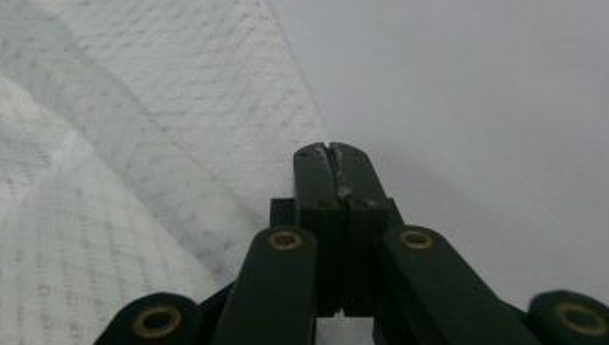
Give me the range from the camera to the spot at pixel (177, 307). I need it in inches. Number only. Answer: 2.4
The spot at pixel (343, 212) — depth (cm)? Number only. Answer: 8.2
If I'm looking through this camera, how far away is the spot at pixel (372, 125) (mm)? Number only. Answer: 122
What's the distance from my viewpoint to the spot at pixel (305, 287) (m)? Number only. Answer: 0.063
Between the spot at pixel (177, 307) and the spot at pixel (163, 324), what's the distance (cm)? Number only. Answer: 0.3
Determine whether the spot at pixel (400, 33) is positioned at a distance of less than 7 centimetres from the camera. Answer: no
